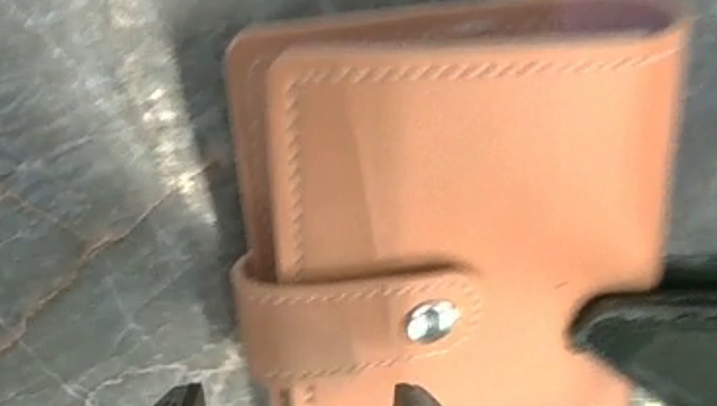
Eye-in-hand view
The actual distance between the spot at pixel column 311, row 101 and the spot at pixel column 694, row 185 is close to 5.2 inches.
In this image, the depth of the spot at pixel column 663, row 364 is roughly 6.5 inches.
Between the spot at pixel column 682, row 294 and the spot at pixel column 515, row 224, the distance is 1.6 inches.
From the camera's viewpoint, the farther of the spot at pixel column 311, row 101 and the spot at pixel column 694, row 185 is the spot at pixel column 694, row 185.
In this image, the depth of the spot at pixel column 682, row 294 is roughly 6.5 inches.
